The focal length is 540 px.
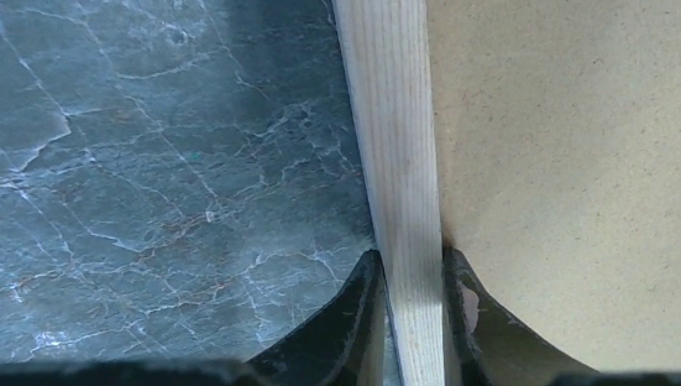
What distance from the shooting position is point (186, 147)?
0.129m

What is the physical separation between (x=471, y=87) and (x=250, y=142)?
0.053 m

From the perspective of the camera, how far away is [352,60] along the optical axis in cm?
11.2

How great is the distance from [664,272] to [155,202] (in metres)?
0.160

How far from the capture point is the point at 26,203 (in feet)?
0.439

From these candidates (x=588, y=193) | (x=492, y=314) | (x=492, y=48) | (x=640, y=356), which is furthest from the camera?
(x=640, y=356)

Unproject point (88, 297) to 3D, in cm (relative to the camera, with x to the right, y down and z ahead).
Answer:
(-6.7, 2.8, 15.5)

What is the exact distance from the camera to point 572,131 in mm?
129

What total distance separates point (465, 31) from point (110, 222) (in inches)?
3.79

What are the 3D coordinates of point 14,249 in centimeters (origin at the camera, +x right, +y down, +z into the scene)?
(-7.8, 1.4, 14.2)

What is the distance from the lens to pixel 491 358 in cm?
7.3

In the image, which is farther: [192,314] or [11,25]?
[192,314]

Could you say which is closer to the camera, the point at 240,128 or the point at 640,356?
the point at 240,128

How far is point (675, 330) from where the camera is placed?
19.3cm

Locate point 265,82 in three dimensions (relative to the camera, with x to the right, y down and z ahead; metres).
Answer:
(-0.016, -0.024, 0.120)

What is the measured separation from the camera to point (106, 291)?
0.508 feet

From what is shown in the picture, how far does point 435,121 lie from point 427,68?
0.015 m

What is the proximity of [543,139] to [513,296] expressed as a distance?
0.061 m

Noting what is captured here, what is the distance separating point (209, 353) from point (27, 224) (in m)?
0.067

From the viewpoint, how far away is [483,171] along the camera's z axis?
135mm

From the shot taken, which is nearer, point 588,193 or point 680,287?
point 588,193

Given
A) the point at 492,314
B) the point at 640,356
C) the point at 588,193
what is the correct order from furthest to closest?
the point at 640,356 → the point at 588,193 → the point at 492,314

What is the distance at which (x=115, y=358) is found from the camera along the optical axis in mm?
174
